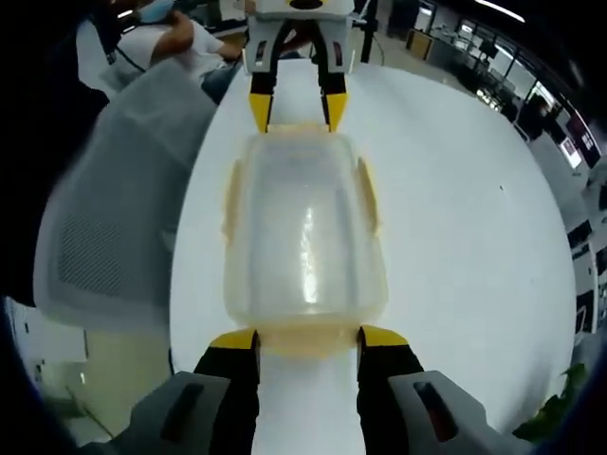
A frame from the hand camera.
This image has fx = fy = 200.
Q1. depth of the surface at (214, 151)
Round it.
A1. ~11 inches

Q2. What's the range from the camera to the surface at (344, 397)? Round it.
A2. ~6 inches

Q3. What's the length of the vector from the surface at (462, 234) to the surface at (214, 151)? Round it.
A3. ~16 inches

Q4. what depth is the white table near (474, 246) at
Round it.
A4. ~9 inches

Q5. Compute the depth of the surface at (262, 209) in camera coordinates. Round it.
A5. ~8 inches

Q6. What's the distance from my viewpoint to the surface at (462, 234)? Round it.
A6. ~9 inches

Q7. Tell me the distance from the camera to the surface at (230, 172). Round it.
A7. ~10 inches

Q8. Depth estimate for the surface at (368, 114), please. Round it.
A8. ~13 inches

